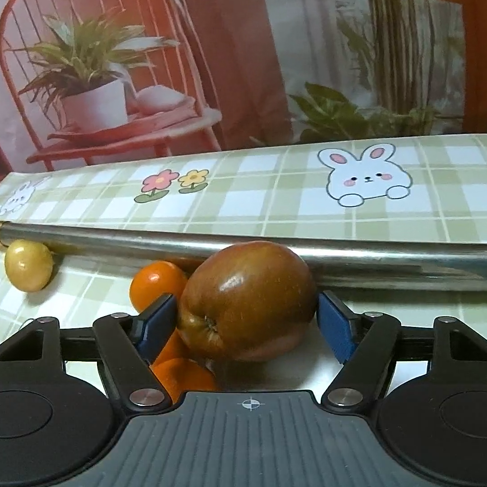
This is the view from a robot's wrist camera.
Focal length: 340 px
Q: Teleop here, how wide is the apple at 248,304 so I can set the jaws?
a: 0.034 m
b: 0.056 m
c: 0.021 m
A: b
